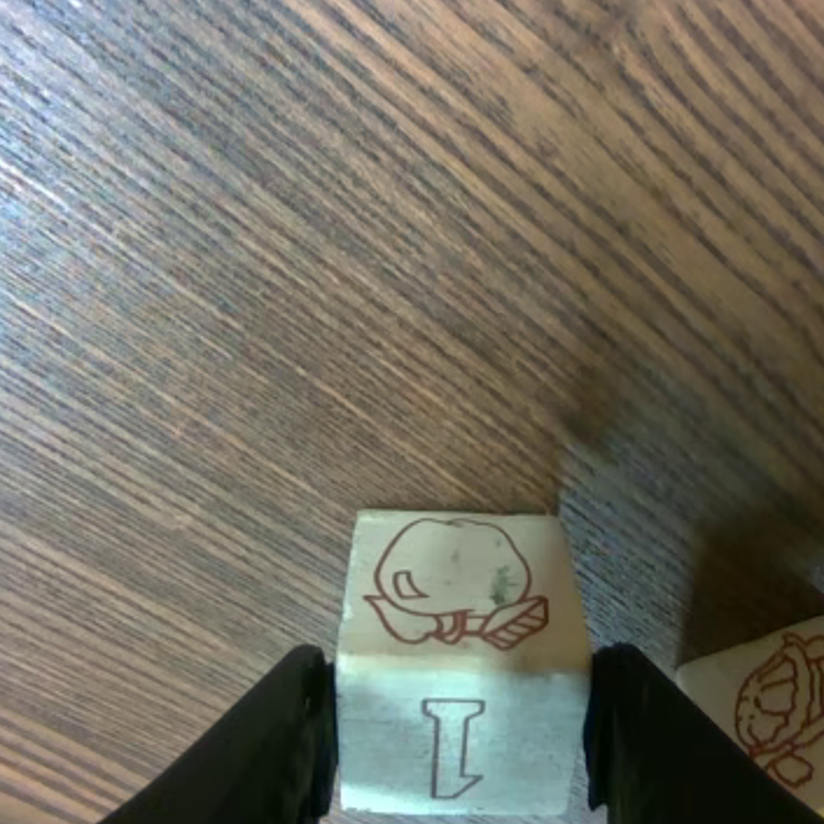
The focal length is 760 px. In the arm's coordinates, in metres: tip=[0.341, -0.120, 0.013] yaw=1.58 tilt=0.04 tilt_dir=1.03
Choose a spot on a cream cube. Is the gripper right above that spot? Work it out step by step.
Cream cube: at (461, 657)
Where the gripper would land: (465, 685)
Error right in the image: about -0.001 m
Error up in the image: about 0.009 m
Image right, in the arm's axes = (cos(yaw), sin(yaw)) = (cos(1.58), sin(1.58)) = (-0.009, 1.000)
Image up, in the arm's axes = (-sin(yaw), cos(yaw)) = (-1.000, -0.009)
Move = error right * image right + error up * image up = -0.001 * (-0.009, 1.000) + 0.009 * (-1.000, -0.009) = (-0.009, -0.001) m
Goal = tip + move = (0.341, -0.120) + (-0.009, -0.001) = (0.332, -0.121) m
Distance to move = sqrt((-0.009)^2 + (-0.001)^2) = 0.009 m
Lined up (within 0.02 m)? 0.009 < 0.02, so yes
